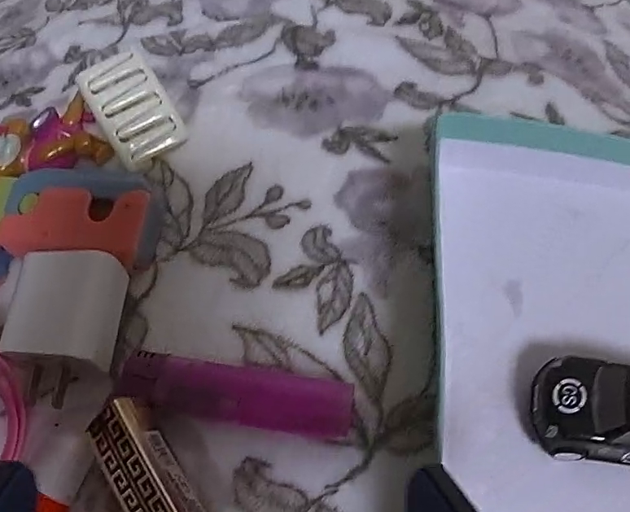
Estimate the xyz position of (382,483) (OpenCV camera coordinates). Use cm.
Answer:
(2.4, 7.3, 15.1)

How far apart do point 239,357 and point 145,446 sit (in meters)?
0.049

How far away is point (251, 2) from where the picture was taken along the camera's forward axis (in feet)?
0.974

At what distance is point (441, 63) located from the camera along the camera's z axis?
25.8cm

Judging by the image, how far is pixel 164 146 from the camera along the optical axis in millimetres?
202

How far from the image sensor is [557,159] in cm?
20.2

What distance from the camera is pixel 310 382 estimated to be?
16.0 centimetres

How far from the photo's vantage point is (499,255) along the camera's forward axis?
192 millimetres

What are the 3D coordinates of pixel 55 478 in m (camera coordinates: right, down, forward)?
(-0.085, 0.073, 0.138)

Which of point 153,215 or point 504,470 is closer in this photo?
point 504,470

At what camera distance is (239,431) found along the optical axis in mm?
161

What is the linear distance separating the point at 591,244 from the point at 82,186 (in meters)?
0.216

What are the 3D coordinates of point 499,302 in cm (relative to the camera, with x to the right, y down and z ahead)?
(7.1, 1.6, 18.2)

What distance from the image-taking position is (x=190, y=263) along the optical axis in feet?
0.646

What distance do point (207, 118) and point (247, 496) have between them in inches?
6.98

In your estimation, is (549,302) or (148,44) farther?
(148,44)

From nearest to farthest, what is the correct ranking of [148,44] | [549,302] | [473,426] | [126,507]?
[126,507]
[473,426]
[549,302]
[148,44]

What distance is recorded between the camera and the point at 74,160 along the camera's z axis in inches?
8.49

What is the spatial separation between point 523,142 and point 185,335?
6.33 inches

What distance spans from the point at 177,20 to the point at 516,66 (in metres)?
0.206

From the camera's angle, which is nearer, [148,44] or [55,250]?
[55,250]

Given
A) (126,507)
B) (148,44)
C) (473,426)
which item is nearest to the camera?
(126,507)

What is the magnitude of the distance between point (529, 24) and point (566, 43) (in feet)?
0.088
